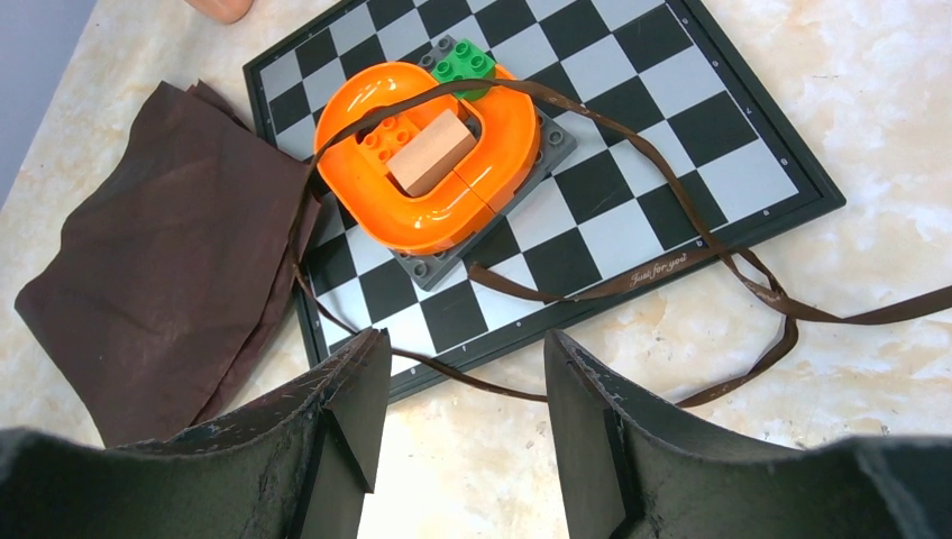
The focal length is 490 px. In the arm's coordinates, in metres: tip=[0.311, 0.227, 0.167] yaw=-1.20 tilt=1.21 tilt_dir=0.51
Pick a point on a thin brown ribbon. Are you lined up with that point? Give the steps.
Thin brown ribbon: pixel (669, 264)
Where the gripper would land, going straight down: (556, 383)
Gap right in the picture ≈ 0.067 m
Gap up in the picture ≈ 0.053 m
Picture right, in the arm's axes = (cos(yaw), sin(yaw)) = (cos(-1.20), sin(-1.20)) = (0.362, -0.932)
Picture up, in the arm's axes = (-sin(yaw), cos(yaw)) = (0.932, 0.362)
Move = gap right × picture right + gap up × picture up = 0.067 × (0.362, -0.932) + 0.053 × (0.932, 0.362) = (0.074, -0.043) m
Goal = tip + move = (0.311, 0.227) + (0.074, -0.043) = (0.385, 0.184) m
Distance to move = √(0.074² + (-0.043)²) = 0.086 m
Lined up (within 0.02 m)? 0.086 ≥ 0.02, so no
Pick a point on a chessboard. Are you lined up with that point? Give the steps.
Chessboard: pixel (639, 56)
Where the gripper would land, going straight down: (556, 383)
Gap right in the picture ≈ 0.066 m
Gap up in the picture ≈ 0.189 m
Picture right, in the arm's axes = (cos(yaw), sin(yaw)) = (cos(-1.20), sin(-1.20)) = (0.362, -0.932)
Picture up, in the arm's axes = (-sin(yaw), cos(yaw)) = (0.932, 0.362)
Move = gap right × picture right + gap up × picture up = 0.066 × (0.362, -0.932) + 0.189 × (0.932, 0.362) = (0.200, 0.007) m
Goal = tip + move = (0.311, 0.227) + (0.200, 0.007) = (0.511, 0.234) m
Distance to move = √(0.200² + 0.007²) = 0.200 m
Lined up (within 0.02 m)? 0.200 ≥ 0.02, so no
